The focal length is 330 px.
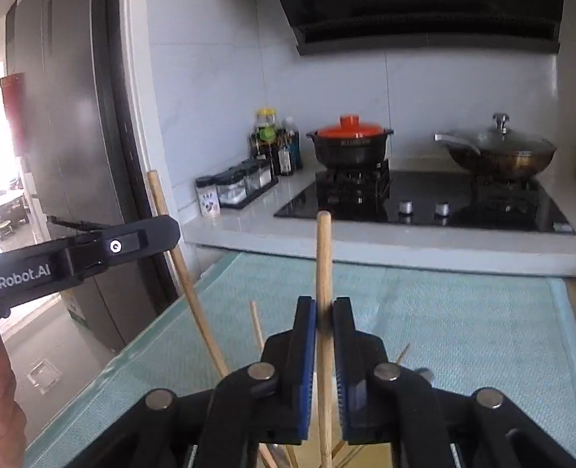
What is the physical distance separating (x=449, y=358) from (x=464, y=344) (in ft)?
0.136

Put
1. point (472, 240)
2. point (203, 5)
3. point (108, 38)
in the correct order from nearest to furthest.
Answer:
point (472, 240) → point (108, 38) → point (203, 5)

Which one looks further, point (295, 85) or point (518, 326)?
point (295, 85)

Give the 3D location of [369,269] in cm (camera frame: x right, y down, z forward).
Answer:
(17.0, 7.6, 68.0)

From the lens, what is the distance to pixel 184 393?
454 millimetres

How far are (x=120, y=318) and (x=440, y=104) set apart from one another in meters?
1.520

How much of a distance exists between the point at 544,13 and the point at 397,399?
43.38 inches

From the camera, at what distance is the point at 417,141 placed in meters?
1.085

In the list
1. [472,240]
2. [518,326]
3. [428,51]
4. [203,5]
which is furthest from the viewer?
[428,51]

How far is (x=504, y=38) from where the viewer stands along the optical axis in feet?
2.356

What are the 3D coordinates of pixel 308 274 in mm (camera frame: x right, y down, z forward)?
(43, 87, 705)

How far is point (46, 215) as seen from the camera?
1.318 meters

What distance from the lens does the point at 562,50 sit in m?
0.691

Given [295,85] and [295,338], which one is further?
[295,85]

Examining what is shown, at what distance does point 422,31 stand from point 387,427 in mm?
1091

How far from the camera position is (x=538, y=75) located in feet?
2.557

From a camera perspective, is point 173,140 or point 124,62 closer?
point 124,62

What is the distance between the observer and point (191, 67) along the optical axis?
0.862 metres

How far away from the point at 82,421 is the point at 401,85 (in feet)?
4.122

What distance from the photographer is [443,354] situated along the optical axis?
444mm

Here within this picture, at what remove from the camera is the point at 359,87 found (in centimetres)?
108.8

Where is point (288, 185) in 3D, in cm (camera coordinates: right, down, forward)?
(-0.1, -16.2, 111.1)

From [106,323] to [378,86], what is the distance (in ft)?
5.264
